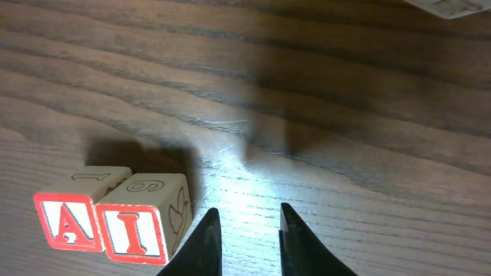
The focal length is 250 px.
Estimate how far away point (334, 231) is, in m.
0.121
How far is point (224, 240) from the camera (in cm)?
13.4
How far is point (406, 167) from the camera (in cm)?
10.7
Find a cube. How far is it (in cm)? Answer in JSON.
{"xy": [65, 200], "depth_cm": 10.6}
